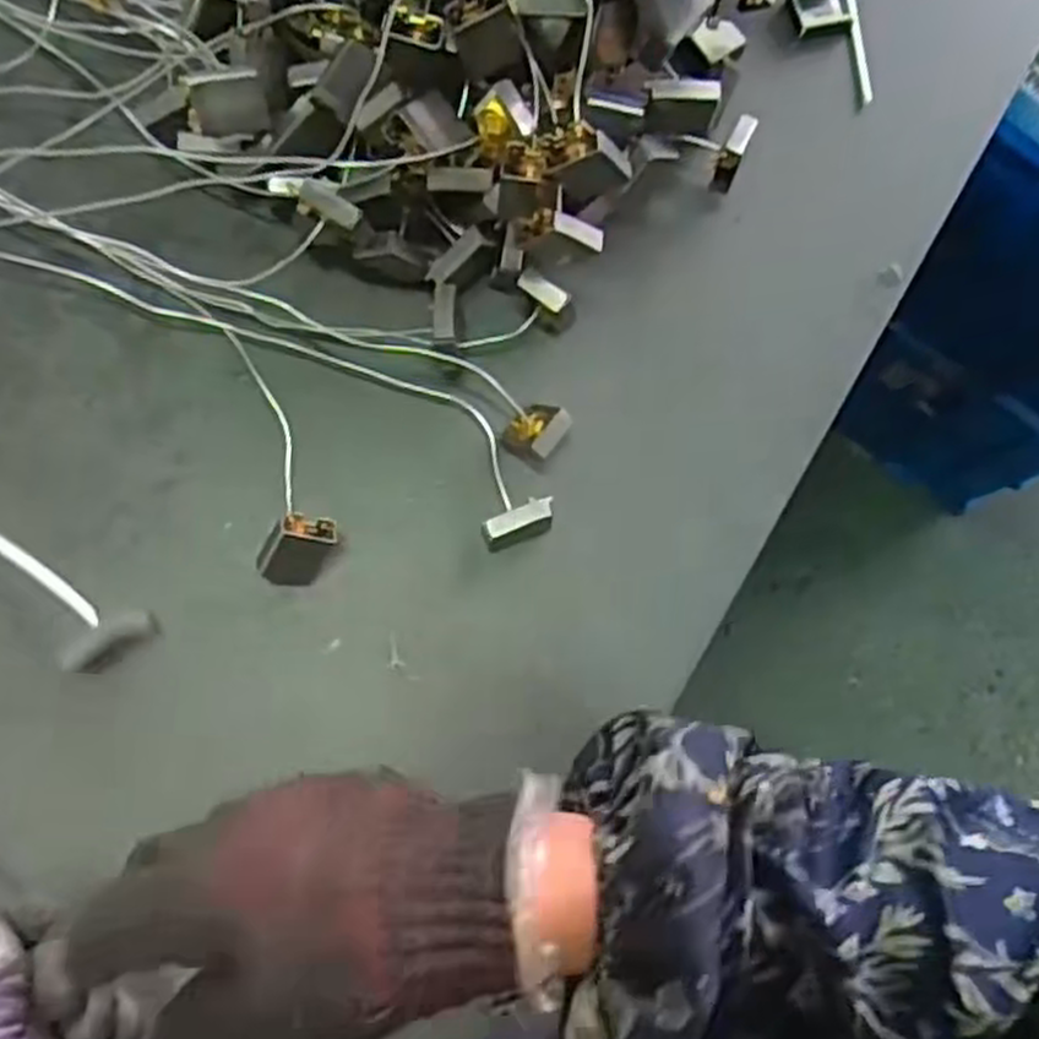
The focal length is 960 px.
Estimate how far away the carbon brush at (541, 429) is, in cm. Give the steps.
Edge pixels: (558, 407), (522, 457)
Actual size across the line of sight ≈ 3.1 cm
Apparent size = sqrt((558 - 522)^2 + (457 - 407)^2) = 62 px
Distance from the camera = focal length * actual size / apparent size = 960 * 3.1 / 62 = 48.0 cm
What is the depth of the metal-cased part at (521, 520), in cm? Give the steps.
Edge pixels: (482, 536), (553, 507)
Actual size across the line of sight ≈ 3.8 cm
Apparent size = sqrt((553 - 482)^2 + (536 - 507)^2) = 77 px
Distance from the camera = focal length * actual size / apparent size = 960 * 3.8 / 77 = 47.4 cm
